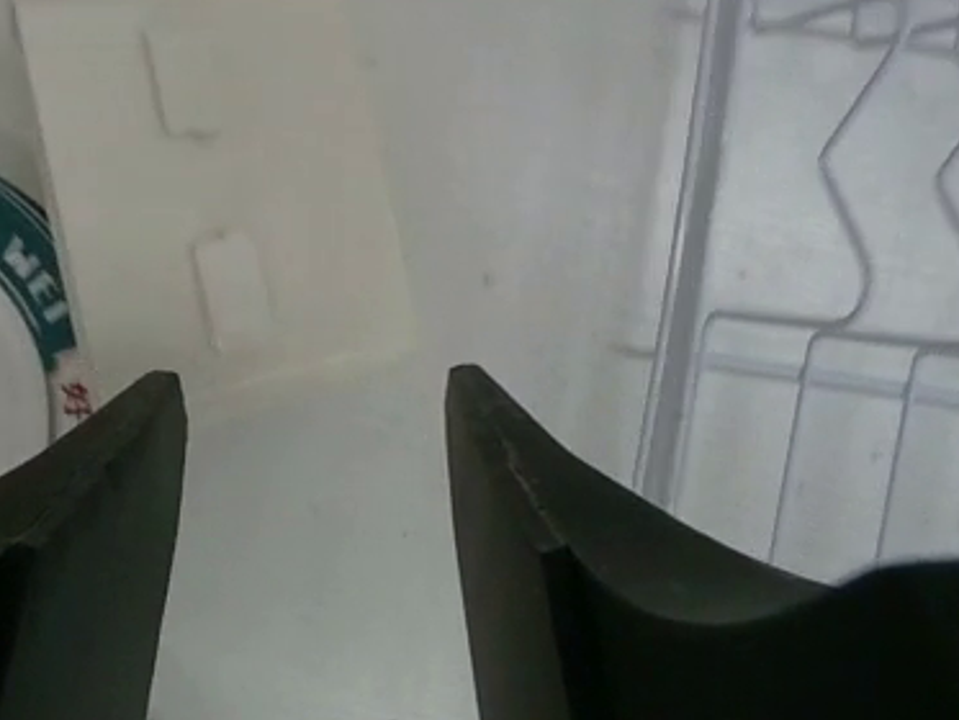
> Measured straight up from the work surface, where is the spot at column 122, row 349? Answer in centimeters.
approx. 7.0 cm
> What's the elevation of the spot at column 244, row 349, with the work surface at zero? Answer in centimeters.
approx. 5.9 cm
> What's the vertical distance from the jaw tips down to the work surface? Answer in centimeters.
approx. 18.2 cm
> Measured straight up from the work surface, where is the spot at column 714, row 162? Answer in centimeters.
approx. 0.0 cm
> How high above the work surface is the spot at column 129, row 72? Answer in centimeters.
approx. 6.1 cm
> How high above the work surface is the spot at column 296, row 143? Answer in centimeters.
approx. 4.4 cm
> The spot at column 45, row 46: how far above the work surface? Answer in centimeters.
approx. 6.9 cm
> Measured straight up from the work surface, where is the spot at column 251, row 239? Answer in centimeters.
approx. 5.4 cm
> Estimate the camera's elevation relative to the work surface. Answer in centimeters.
approx. 33.1 cm
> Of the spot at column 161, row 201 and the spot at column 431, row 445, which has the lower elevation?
the spot at column 431, row 445
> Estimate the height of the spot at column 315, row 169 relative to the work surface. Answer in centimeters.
approx. 4.3 cm
